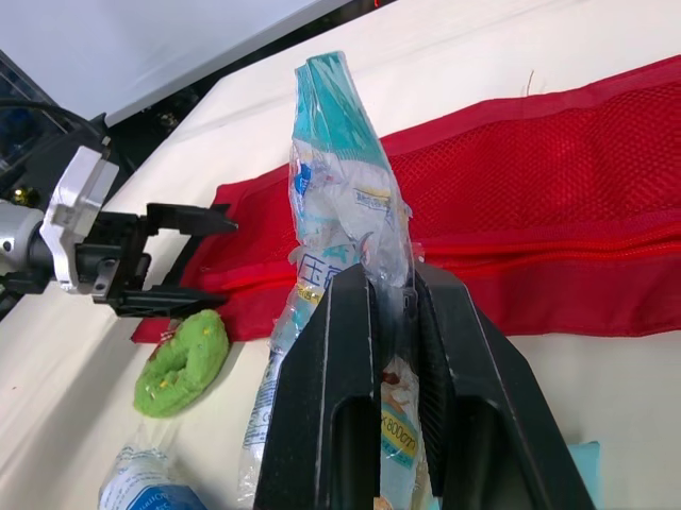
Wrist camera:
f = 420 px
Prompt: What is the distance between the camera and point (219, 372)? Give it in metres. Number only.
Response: 0.267

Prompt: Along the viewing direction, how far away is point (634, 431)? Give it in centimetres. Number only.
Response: 13.7

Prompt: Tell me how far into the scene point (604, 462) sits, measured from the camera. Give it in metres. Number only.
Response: 0.135

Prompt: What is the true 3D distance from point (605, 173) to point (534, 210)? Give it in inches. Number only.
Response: 1.5

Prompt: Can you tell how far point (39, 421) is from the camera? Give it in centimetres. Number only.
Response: 33.7

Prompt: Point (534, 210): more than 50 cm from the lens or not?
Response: No

